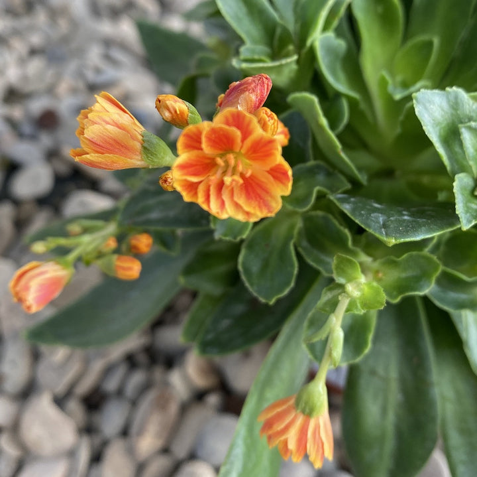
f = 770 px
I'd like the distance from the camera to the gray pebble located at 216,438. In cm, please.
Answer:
About 24.5 centimetres
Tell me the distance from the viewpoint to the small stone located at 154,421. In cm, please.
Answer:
About 25.1 centimetres
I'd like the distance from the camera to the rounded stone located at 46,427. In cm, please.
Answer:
About 25.0 centimetres
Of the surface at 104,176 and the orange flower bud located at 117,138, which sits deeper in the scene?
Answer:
The surface at 104,176
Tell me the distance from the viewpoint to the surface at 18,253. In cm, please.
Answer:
About 29.7 centimetres
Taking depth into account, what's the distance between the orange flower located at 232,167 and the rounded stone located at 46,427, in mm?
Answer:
About 130 millimetres
